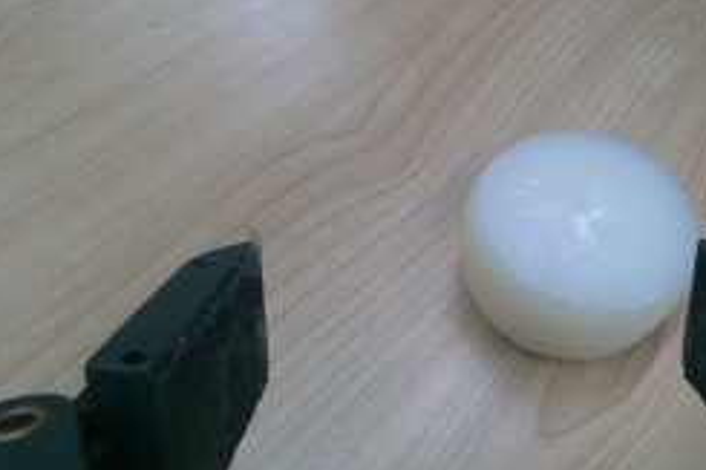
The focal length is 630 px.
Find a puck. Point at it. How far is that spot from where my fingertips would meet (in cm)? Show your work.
Where the fingertips would meet: at (465, 287), depth ≈ 11.4 cm
Puck: at (577, 243), depth ≈ 16.3 cm
Ahead = object depth - fingertip depth = 16.3 - 11.4 = 4.9 cm
Right of the fingertips ≈ 3.3 cm
Down from the fingertips ≈ -0.8 cm
Straight-line distance = √(ahead² + right² + down²) = √(4.9² + 3.3² + (-0.8)²) = 6.0 cm
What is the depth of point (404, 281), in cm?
20.0
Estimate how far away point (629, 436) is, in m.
0.17
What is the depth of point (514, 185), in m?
0.17
